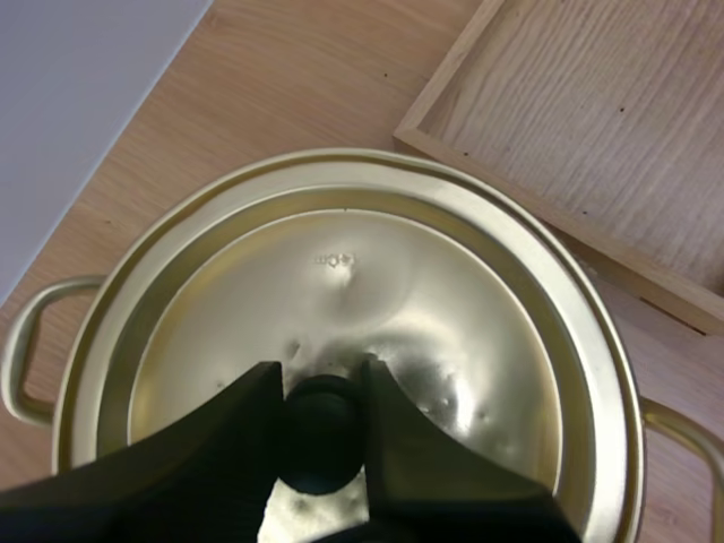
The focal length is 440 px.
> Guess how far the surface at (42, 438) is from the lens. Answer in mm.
228
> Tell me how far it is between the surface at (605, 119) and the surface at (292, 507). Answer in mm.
203
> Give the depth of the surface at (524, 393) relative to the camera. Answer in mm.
131
